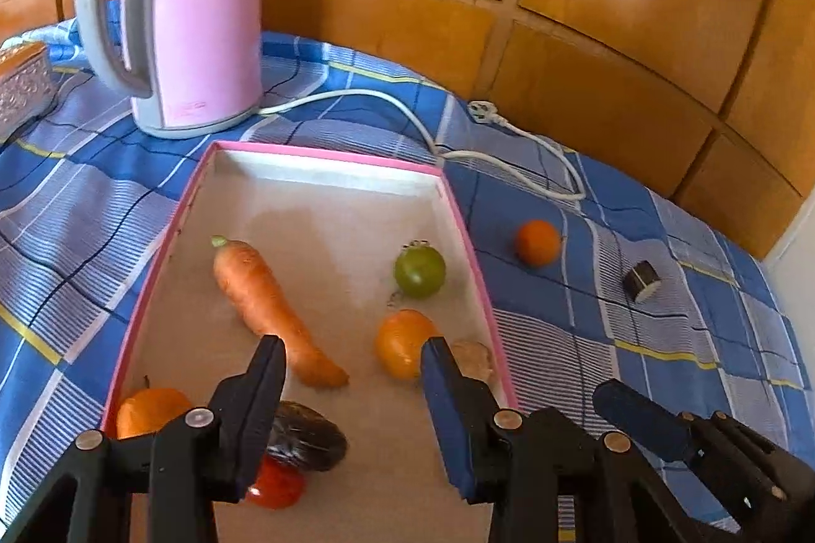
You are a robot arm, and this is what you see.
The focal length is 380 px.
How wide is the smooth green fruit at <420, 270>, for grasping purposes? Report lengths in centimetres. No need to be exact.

Roughly 3 centimetres

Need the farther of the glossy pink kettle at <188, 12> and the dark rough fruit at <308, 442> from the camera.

The glossy pink kettle

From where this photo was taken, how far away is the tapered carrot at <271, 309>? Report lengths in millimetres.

Roughly 185 millimetres

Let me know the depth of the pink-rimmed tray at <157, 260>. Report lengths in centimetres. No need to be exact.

Roughly 19 centimetres

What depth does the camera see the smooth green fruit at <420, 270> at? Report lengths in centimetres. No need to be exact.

Roughly 22 centimetres

